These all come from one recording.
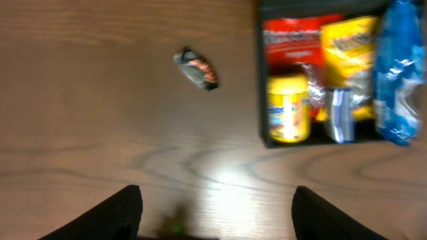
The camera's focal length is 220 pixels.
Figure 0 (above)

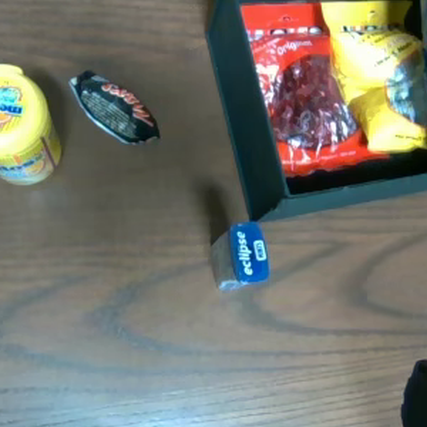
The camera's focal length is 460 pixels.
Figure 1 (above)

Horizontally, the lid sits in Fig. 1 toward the left.
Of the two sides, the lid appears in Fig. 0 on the right.
